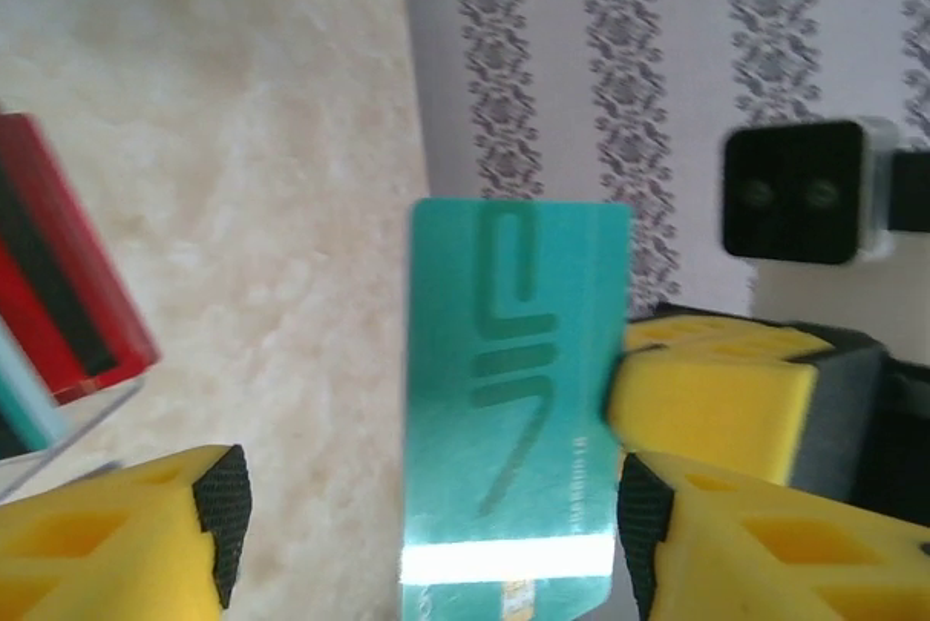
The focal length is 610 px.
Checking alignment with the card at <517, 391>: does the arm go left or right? right
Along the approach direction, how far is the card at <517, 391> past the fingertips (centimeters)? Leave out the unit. 2.3
